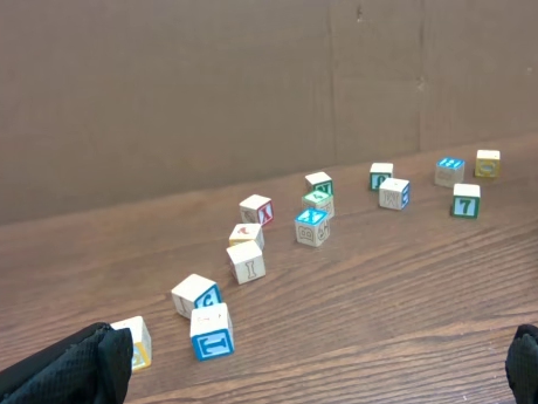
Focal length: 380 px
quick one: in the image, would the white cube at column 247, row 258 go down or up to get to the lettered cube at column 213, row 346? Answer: down
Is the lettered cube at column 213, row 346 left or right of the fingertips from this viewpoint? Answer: left
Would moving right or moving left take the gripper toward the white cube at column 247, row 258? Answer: left
